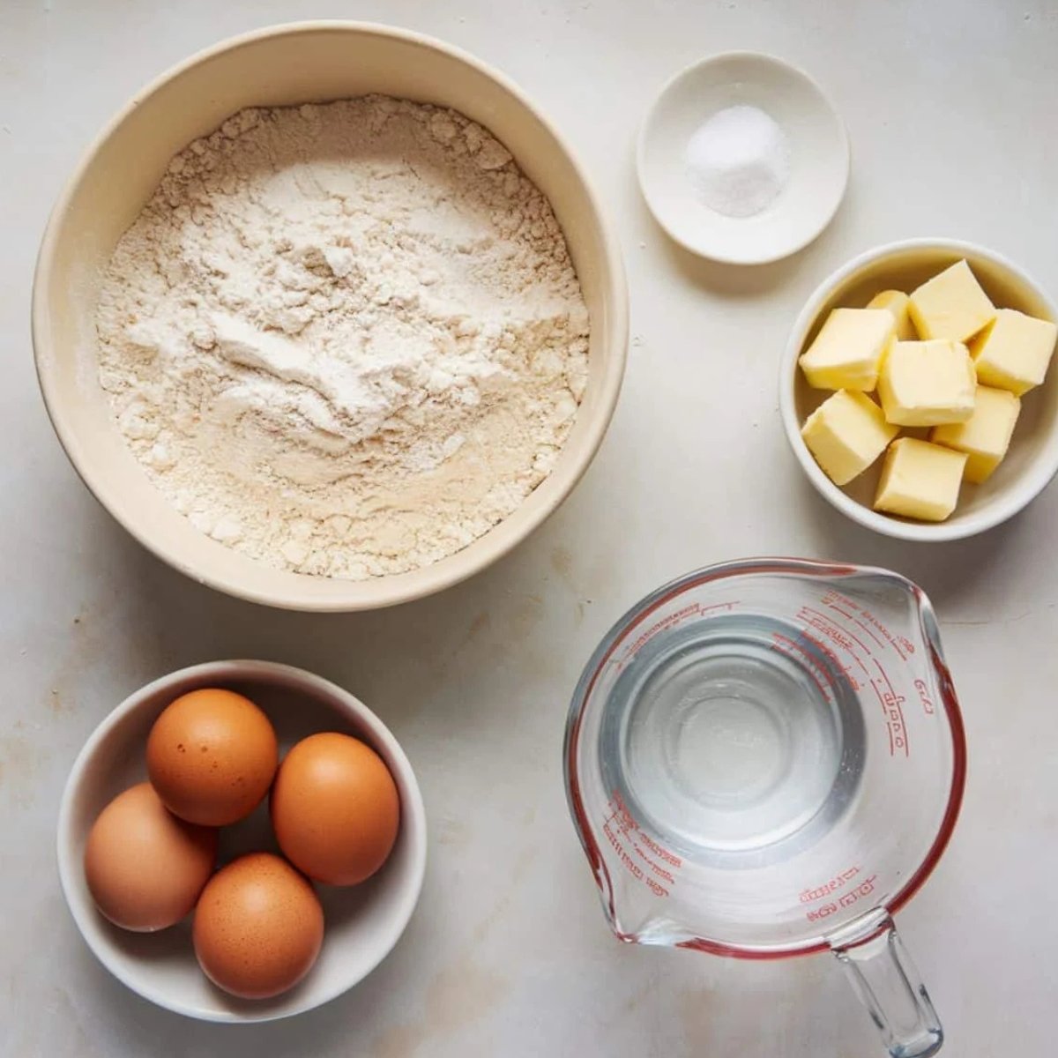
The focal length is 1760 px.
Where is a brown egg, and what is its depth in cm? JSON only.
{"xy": [334, 808], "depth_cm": 61.9}
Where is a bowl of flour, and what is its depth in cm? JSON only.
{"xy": [329, 318], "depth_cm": 62.6}
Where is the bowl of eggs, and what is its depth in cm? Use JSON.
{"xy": [242, 842], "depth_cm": 66.9}
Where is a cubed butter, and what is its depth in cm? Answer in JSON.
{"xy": [848, 349], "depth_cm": 64.9}
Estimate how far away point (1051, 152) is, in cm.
69.8
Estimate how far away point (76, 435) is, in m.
0.611
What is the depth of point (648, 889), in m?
0.629
